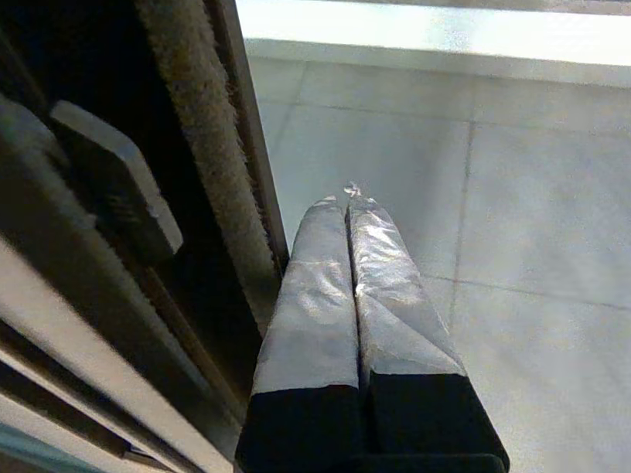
What's the 3D distance the point at (515, 352) to the point at (318, 143)? 0.82 m.
I need the actual distance from the point at (541, 70) to the point at (557, 356), not the on-screen one. 0.97 m.
Quick one: depth of the point at (541, 70)? 1.67 m.
Would the point at (557, 356) be farther from the viewpoint than the point at (400, 171)? Reply YES or NO. NO.
depth from camera for the point at (403, 66) 1.73 m.
